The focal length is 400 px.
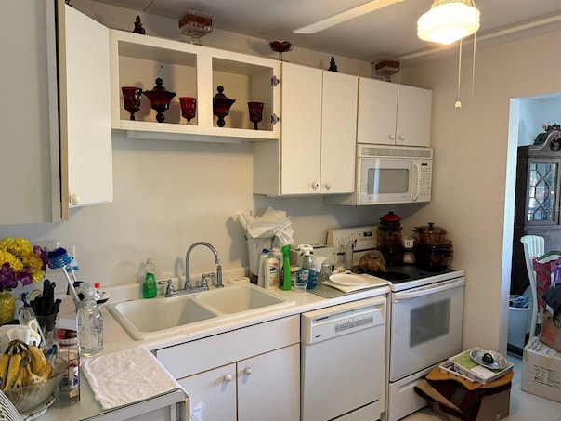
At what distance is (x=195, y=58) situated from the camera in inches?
80.9

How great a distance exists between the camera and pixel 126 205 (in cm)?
218

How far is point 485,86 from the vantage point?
2.70 metres

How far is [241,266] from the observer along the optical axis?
8.57 ft

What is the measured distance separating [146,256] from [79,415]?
1169 millimetres

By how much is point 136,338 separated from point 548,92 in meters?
2.65

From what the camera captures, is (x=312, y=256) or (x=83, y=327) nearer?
(x=83, y=327)

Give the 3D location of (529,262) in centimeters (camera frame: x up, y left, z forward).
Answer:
(-42, -200, 320)

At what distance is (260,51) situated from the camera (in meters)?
2.58

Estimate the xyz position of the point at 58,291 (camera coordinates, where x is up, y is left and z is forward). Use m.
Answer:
(-0.40, 1.10, 1.99)

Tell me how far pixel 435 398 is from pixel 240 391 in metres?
1.37

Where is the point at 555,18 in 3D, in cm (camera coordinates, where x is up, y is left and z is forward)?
(105, -151, 217)

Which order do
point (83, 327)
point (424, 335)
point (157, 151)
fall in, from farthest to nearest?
point (424, 335) → point (157, 151) → point (83, 327)

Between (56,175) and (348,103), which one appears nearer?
(56,175)

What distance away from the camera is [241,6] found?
2081 mm

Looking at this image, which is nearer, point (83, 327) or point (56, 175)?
point (56, 175)

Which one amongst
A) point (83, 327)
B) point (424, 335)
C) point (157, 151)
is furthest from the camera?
point (424, 335)

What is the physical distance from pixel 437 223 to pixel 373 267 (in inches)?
27.4

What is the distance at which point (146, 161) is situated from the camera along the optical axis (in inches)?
87.0

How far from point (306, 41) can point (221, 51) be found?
77cm

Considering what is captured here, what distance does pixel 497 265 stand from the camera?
2.69 m

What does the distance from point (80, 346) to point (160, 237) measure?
84 centimetres

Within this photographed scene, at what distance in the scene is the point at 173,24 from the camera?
2256 millimetres
